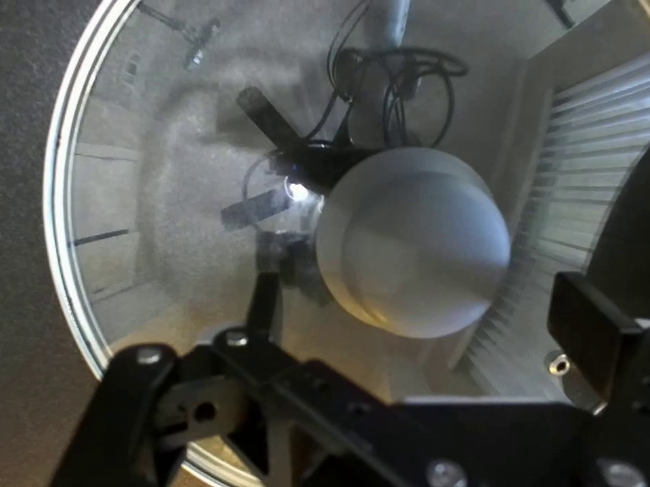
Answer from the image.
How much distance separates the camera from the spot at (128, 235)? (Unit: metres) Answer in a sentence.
Measured from the camera, the spot at (128, 235) is 0.201 m away.
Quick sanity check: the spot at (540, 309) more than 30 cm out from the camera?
no
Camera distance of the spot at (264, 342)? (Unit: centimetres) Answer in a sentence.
Seen from the camera, the spot at (264, 342) lies at a depth of 11.5 cm.
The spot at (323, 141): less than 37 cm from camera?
yes
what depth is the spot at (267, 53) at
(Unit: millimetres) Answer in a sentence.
Seen from the camera, the spot at (267, 53) lies at a depth of 192 mm.
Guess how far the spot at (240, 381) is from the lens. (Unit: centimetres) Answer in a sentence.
The spot at (240, 381) has a depth from the camera of 10.4 cm.
